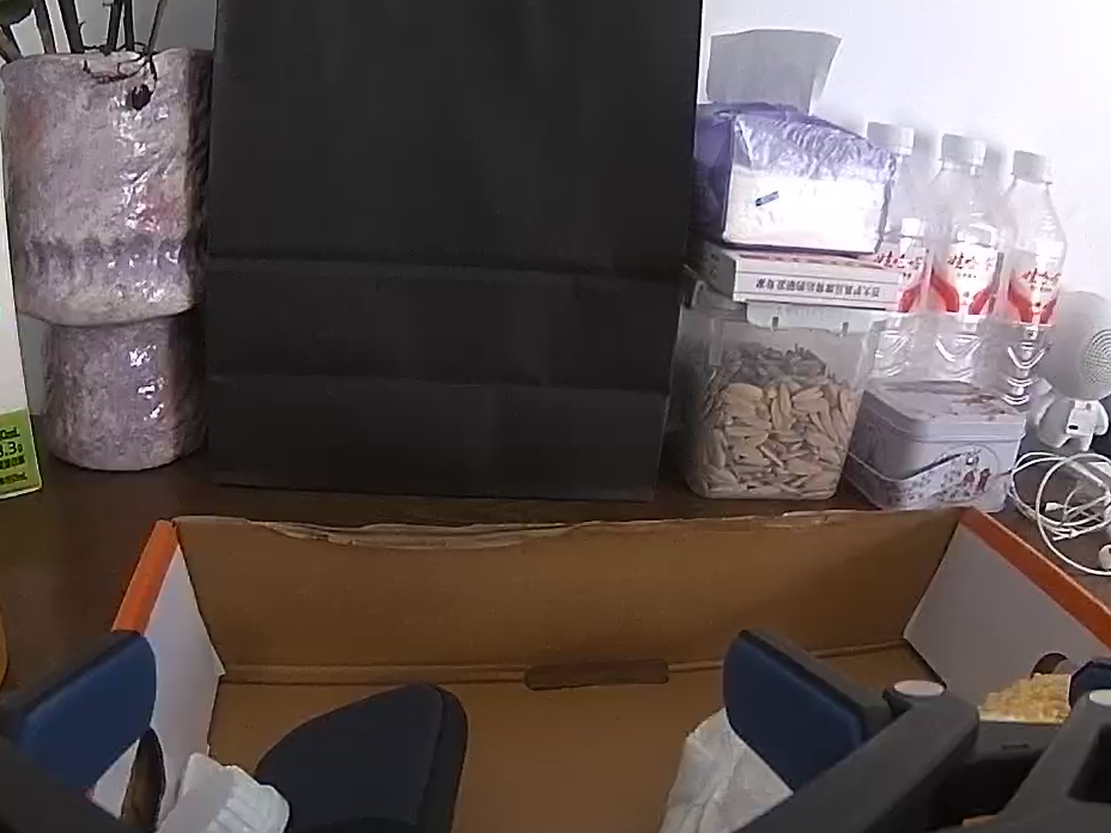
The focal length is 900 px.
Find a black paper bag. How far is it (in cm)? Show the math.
Location: (447, 193)
Edge pixels: (206, 182), (691, 206)
Span in pixels = sqrt((691 - 206)^2 + (206 - 182)^2) = 486 px
Real span: about 25.5 cm
Distance = focal length * real span / span in pixels = 900 * 25.5 / 486 = 47.2 cm
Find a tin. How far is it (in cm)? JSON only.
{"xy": [938, 444], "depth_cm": 47.4}
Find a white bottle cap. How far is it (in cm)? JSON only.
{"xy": [222, 821], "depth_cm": 20.5}
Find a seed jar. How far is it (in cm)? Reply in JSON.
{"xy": [776, 408], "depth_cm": 48.2}
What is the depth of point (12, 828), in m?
0.066
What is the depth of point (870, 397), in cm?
50.8
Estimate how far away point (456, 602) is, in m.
0.328
